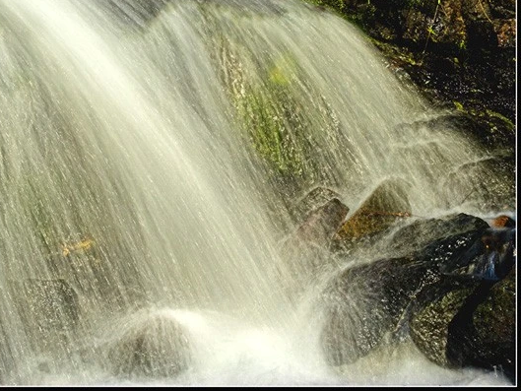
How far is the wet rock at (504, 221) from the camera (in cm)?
565.2
